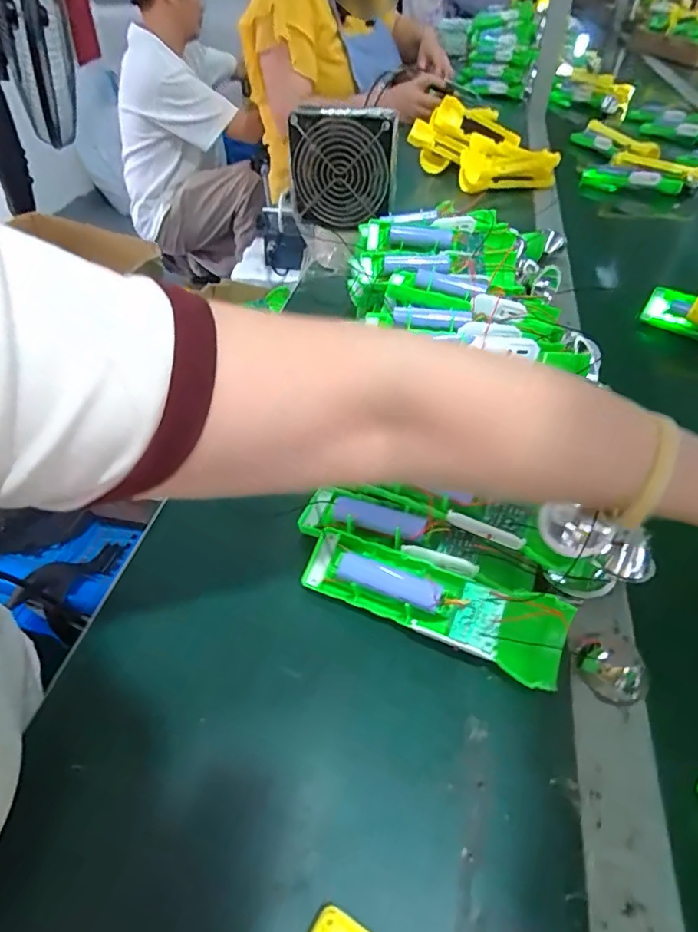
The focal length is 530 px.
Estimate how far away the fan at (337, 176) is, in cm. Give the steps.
Edges: (341, 108), (341, 232)
Physical span ≈ 15.0 cm
Span in pixels = 232 - 108 = 124 px
Distance = focal length × physical span / span in pixels = 530 × 15.0 / 124 = 64.1 cm
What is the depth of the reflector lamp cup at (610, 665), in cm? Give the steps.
Edges: (574, 669), (646, 669)
Physical span ≈ 4.3 cm
Span in pixels = 646 - 574 = 72 px
Distance = focal length × physical span / span in pixels = 530 × 4.3 / 72 = 31.7 cm
